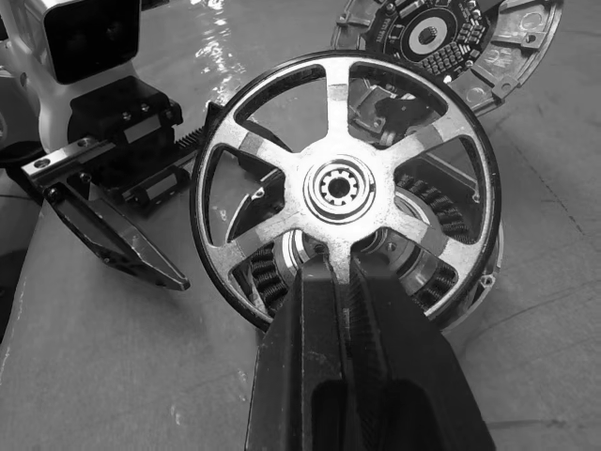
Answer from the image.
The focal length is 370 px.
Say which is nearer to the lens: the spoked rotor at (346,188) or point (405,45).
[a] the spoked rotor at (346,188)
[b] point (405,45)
a
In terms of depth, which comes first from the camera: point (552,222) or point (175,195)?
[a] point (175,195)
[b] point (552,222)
b
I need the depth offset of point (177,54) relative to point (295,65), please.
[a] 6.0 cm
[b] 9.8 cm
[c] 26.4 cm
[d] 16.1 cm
c
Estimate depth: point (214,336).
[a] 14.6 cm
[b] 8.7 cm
a
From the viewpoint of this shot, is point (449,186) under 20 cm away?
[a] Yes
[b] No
a
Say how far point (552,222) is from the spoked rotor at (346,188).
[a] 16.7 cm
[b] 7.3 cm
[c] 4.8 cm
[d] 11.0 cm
d
